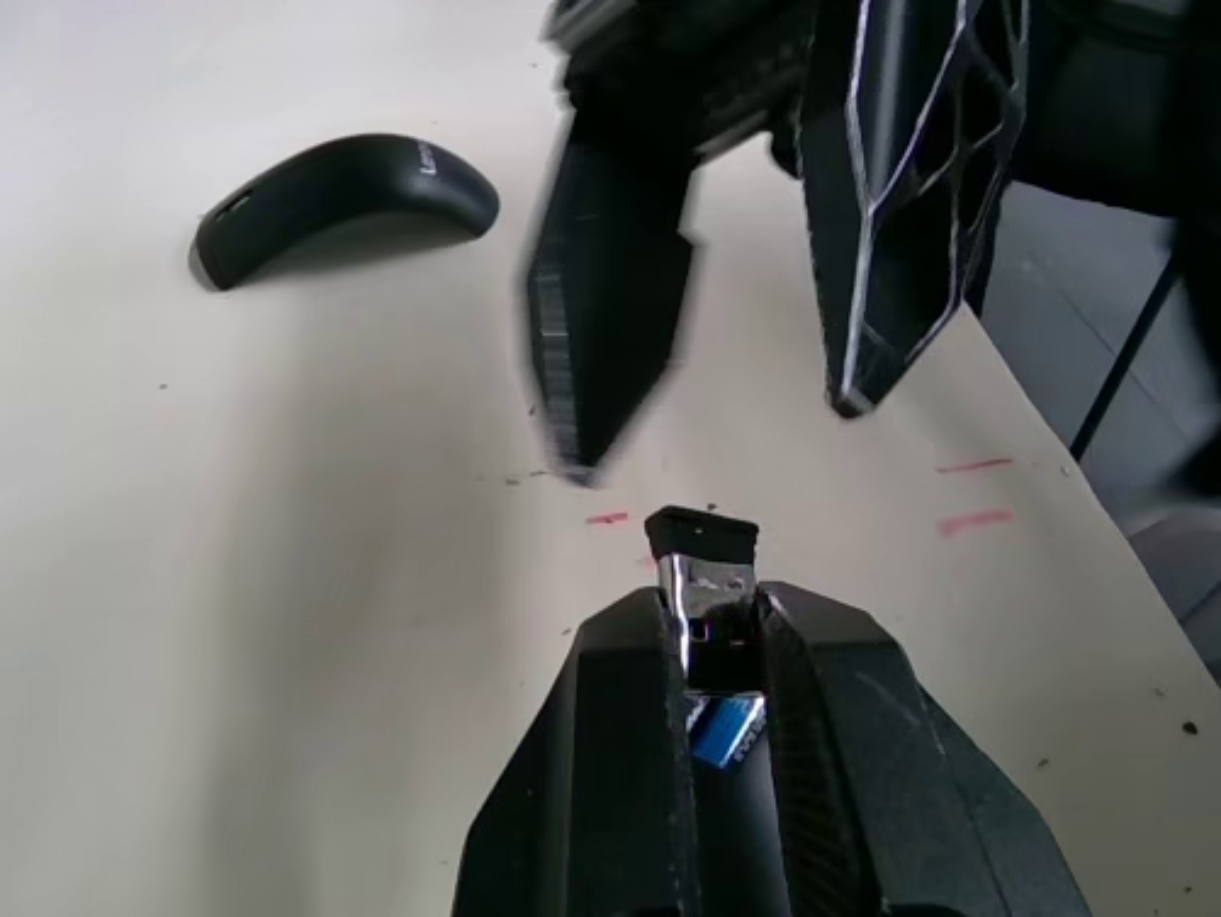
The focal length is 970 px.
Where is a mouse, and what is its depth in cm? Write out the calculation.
Location: (349, 178)
Opposite edges: (198, 231), (479, 173)
Size in pixels = √((479 - 198)² + (231 - 173)²) = 287 px
Actual size ≈ 10.5 cm
Distance = focal length · actual size / size in pixels = 970 · 10.5 / 287 = 35.5 cm
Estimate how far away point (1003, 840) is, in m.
0.065
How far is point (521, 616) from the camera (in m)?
0.244
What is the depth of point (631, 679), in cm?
7.6
